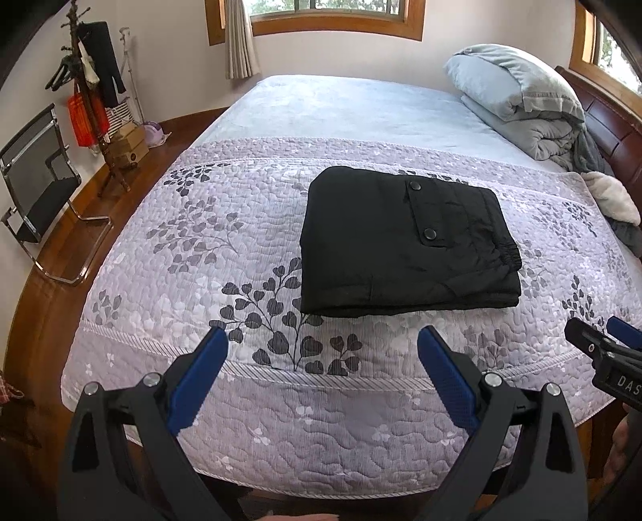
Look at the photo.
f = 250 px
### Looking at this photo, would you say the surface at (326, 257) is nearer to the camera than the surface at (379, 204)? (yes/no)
Yes.

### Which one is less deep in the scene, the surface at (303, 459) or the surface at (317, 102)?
The surface at (303, 459).

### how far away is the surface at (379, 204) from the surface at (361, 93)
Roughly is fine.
97 cm.

